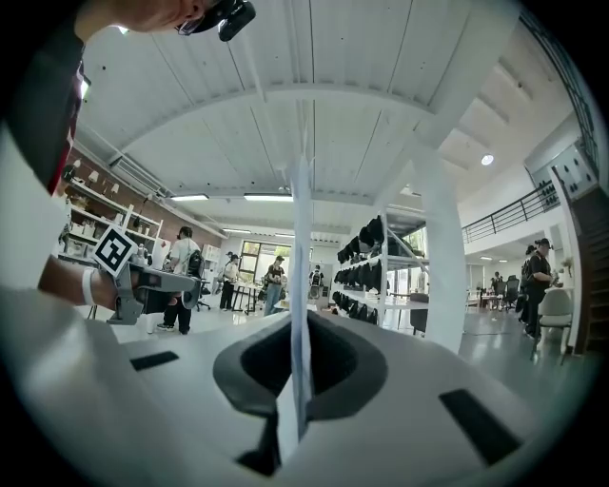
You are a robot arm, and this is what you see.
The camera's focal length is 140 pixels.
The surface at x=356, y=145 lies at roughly 1.60 m from the camera.
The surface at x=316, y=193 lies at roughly 2.76 m from the camera.
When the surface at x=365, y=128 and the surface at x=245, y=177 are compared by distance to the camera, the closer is the surface at x=365, y=128.
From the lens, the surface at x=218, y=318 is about 2.57 m away.
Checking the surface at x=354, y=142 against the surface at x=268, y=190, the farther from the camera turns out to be the surface at x=268, y=190.
